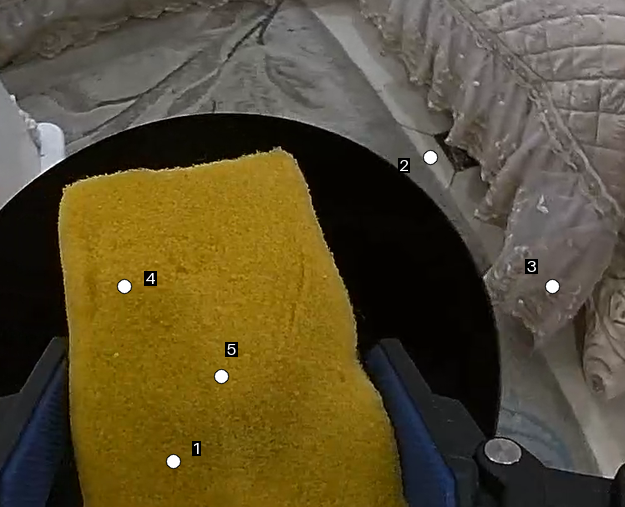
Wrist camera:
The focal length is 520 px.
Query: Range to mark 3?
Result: roughly 536 millimetres
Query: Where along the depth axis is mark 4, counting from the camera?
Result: roughly 102 millimetres
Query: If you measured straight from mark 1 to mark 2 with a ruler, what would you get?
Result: roughly 764 millimetres
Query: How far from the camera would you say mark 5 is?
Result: roughly 95 millimetres
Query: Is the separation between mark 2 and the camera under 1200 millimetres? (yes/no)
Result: yes
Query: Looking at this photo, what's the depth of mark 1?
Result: roughly 87 millimetres
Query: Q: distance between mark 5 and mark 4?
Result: roughly 28 millimetres
